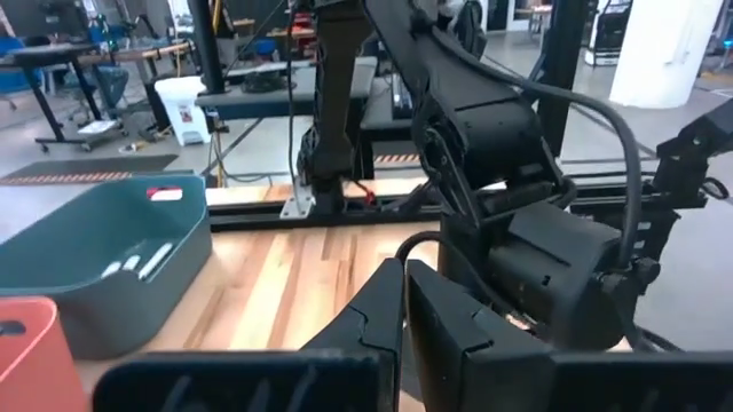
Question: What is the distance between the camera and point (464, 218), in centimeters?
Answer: approximately 24 centimeters

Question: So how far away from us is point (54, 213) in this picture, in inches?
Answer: approximately 20 inches

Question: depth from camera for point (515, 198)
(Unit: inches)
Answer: approximately 9 inches

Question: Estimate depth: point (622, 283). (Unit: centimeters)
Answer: approximately 20 centimeters

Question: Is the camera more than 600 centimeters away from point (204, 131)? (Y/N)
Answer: N

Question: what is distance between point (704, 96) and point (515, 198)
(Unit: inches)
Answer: approximately 208 inches

